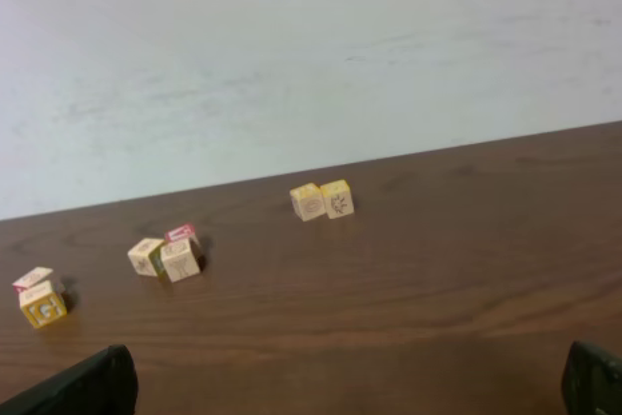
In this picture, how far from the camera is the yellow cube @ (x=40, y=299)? 16.3 inches
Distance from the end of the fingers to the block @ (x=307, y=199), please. 15.8 inches
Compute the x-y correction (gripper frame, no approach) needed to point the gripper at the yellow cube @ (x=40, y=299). left 11.5 inches / down 6.6 inches
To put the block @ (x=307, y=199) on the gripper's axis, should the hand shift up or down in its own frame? down
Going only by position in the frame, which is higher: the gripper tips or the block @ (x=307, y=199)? the block @ (x=307, y=199)
